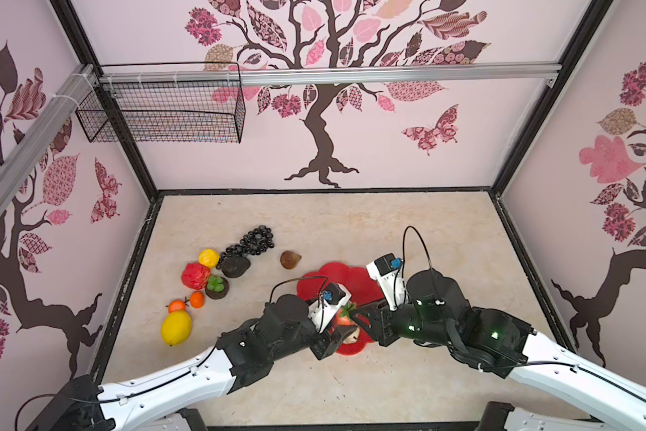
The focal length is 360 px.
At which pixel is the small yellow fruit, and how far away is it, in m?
(209, 257), 1.011 m
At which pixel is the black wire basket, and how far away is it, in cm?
(116, 113), 100.2 cm
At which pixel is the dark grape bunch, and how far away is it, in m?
(260, 240), 1.058 m
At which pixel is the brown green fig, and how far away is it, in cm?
(288, 259), 101.6 cm
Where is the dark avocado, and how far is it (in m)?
(233, 267), 0.985 m
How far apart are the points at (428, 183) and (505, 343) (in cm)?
82.7
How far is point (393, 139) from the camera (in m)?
1.142
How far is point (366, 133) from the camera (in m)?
1.136
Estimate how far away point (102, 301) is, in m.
0.981
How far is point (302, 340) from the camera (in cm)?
65.3
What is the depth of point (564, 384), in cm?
45.8
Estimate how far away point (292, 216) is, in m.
1.174
